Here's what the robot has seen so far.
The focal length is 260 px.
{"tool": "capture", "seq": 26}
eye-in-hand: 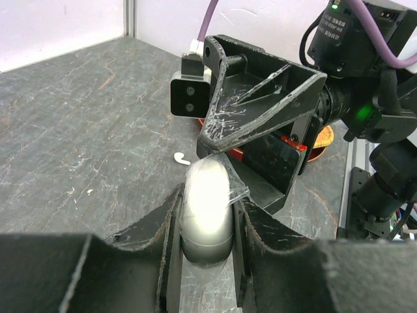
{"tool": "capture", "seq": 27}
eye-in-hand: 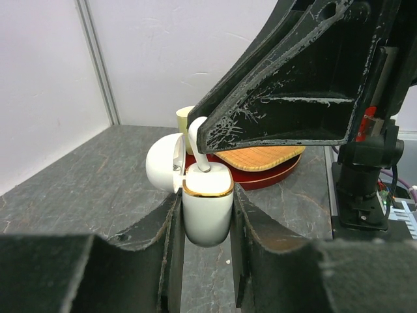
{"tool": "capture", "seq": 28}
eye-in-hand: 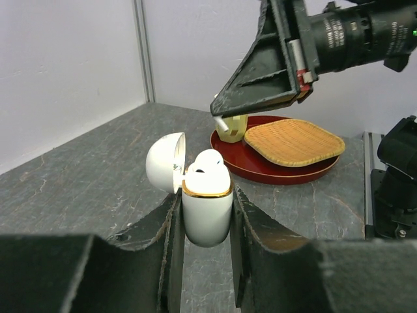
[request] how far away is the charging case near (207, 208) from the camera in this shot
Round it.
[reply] ~4 inches
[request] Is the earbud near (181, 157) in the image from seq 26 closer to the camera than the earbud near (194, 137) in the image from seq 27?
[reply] no
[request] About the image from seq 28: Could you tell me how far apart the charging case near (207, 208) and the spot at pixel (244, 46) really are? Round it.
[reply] ~28 inches
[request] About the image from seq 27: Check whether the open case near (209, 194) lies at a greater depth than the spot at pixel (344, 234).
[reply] no
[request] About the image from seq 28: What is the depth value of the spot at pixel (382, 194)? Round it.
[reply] ~17 inches
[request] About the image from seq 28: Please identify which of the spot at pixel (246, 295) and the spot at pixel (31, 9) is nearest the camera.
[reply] the spot at pixel (246, 295)
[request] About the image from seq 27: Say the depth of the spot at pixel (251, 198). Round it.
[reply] ~20 inches
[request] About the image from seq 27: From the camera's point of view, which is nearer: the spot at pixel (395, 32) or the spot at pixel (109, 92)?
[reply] the spot at pixel (395, 32)
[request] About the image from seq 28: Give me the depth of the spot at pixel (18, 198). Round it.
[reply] ~19 inches
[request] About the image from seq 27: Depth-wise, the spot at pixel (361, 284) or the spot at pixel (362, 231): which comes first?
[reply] the spot at pixel (361, 284)
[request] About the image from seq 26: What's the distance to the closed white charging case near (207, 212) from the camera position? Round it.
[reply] ~5 inches
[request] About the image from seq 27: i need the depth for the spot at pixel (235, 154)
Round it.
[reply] ~25 inches
